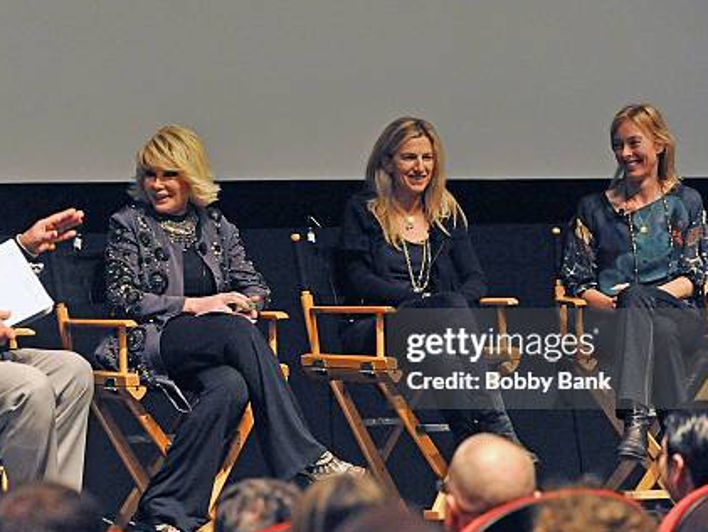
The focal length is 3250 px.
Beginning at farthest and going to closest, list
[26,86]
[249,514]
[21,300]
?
[26,86], [21,300], [249,514]

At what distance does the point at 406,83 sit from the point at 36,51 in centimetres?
131

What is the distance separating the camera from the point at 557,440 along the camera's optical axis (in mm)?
11622

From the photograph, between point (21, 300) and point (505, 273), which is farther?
point (505, 273)

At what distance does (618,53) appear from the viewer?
1143cm

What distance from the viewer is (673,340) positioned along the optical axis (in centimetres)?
1007

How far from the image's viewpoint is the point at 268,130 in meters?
11.2

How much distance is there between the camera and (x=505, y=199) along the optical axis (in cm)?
1141

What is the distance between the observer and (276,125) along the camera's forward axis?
1120cm

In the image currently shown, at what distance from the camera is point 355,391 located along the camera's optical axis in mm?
11540

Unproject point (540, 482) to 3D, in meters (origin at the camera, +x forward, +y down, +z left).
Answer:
(10.09, 0.67, -0.58)

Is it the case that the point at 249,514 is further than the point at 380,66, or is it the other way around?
the point at 380,66

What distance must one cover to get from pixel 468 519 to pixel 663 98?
19.1 ft

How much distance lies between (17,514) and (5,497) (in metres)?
0.09

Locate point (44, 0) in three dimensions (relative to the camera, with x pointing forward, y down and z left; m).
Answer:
(10.89, -0.89, 1.04)

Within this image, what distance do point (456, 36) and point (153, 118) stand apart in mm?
1124

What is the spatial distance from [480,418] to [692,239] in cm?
124

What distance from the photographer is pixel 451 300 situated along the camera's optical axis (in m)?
9.79

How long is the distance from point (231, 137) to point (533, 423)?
1.54 meters

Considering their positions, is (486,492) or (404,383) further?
(404,383)

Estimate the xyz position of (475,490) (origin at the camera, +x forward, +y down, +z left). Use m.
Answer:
(5.72, 0.39, -0.21)

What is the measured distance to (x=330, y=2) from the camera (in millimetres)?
11204

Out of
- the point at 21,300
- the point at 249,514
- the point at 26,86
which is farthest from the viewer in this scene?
the point at 26,86
